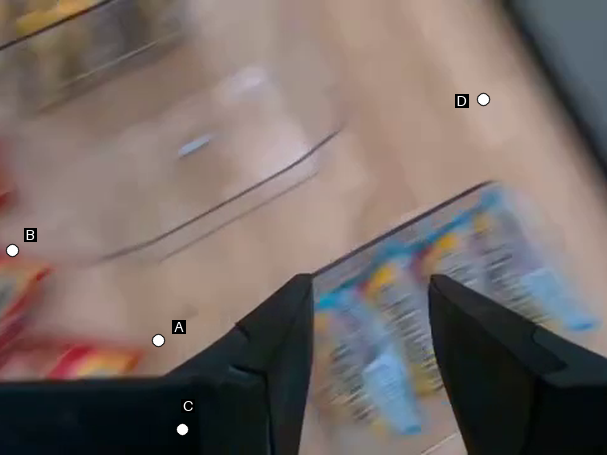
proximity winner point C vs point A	point C
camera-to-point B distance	0.434 meters
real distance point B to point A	0.174 meters
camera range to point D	0.458 meters
